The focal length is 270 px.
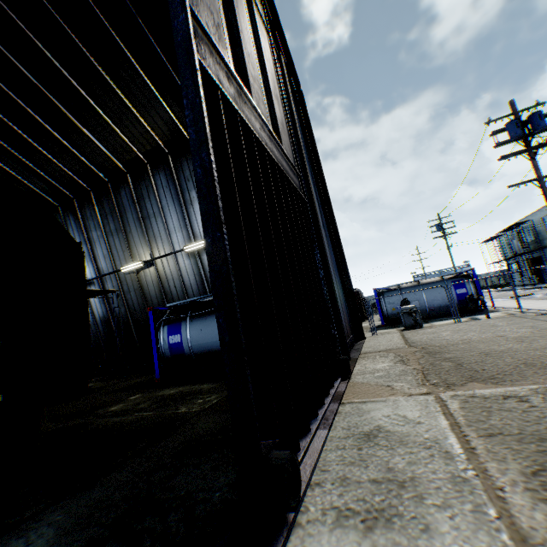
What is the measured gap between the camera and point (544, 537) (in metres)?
1.64

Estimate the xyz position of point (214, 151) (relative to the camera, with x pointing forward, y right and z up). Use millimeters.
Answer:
(2980, -647, 1327)

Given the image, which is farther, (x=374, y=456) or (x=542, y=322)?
(x=542, y=322)

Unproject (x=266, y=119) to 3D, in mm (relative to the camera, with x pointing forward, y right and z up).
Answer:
(5262, -140, 2968)

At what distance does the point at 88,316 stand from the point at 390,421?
6565mm

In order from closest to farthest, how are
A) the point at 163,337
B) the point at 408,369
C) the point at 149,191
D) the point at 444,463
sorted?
the point at 444,463
the point at 408,369
the point at 163,337
the point at 149,191

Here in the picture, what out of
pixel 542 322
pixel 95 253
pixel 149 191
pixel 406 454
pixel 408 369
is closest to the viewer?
pixel 406 454

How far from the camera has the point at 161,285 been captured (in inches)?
605

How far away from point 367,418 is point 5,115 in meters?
18.8

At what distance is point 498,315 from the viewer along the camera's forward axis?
1499 cm

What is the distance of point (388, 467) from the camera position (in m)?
2.60

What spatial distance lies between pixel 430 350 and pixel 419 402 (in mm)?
3858

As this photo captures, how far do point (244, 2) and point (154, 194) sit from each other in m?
10.7

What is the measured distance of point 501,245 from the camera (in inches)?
1908

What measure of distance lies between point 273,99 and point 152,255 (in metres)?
11.6

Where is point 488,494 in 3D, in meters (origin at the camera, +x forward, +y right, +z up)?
(2.05, 1.61, -1.66)

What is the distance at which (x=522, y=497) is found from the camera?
196 centimetres

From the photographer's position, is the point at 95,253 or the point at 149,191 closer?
the point at 149,191

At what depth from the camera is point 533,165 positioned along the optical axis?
40.2 ft

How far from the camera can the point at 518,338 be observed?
22.3 ft

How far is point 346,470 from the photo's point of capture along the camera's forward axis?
2684 mm

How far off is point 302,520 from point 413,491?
92 centimetres

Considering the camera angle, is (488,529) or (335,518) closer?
(488,529)
